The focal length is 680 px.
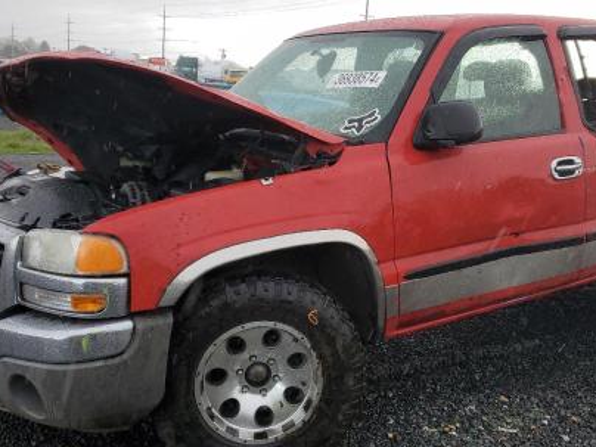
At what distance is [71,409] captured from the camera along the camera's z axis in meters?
2.45

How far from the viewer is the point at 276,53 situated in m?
4.15

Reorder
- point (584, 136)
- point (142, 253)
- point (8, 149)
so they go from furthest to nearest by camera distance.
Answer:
point (8, 149), point (584, 136), point (142, 253)

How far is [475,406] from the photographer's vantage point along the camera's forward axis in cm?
335

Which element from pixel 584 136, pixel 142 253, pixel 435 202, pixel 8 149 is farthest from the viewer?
pixel 8 149

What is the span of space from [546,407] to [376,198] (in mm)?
1501

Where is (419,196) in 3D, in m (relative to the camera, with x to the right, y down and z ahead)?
(0.52, -0.11, 2.90)

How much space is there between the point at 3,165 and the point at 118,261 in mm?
1569

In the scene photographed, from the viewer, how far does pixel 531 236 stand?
3291 mm

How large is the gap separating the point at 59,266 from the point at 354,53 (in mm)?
1859

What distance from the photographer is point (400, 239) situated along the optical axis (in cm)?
288

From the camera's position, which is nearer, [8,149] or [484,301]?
[484,301]

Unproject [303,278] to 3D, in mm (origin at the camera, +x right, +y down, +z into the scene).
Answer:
(23, 222, 2778)

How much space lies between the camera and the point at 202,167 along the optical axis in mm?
3355

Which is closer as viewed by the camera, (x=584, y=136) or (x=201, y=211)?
(x=201, y=211)

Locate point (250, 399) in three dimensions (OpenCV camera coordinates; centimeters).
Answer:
(-19, 69, 270)

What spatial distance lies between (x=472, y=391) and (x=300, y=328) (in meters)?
1.35

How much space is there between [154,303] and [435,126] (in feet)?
4.37

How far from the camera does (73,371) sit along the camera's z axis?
2.41 metres

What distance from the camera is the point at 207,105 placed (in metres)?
2.89

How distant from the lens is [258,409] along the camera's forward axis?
8.84ft

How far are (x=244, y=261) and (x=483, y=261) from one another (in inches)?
46.4

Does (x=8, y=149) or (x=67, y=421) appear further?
(x=8, y=149)
